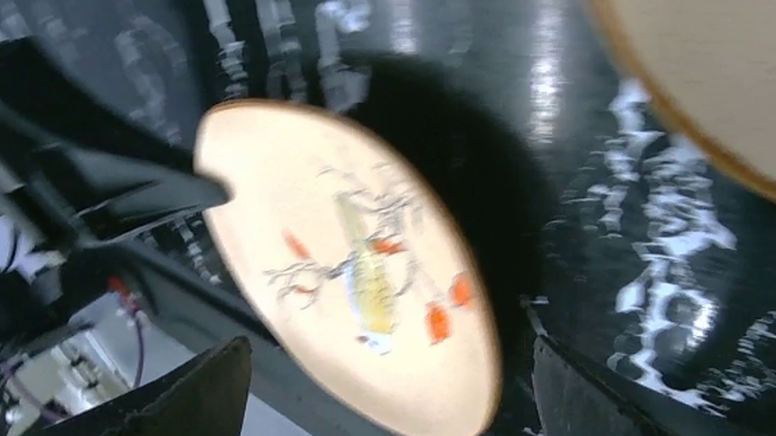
1. With a tolerance of 4 centimetres, is the gripper pointed at the leaf-sprig plate @ column 365, row 272? (yes/no)
No.
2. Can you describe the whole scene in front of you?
A cream-coloured plate with a painted design in yellow, grey and orange-red is in the middle, with a black gripper-like tool at its edge. Part of another pale, round-edged item shows at the upper right, over a dark, shiny surface with bright reflections. The lower left corner has some blurry clutter, and two dark finger shapes show at the bottom edge.
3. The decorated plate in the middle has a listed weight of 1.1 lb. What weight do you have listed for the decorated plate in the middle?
The decorated plate is listed at 1.1 lb.
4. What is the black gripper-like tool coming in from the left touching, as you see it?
The rim of a decorated plate.
